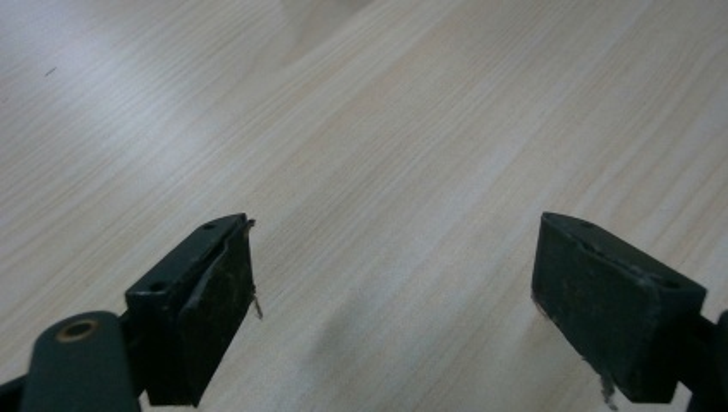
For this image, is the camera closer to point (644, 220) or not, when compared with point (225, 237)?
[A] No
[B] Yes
[A]
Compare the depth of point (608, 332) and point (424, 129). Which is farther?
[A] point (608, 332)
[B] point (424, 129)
[B]
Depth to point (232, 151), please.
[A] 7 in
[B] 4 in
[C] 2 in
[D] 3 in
[A]
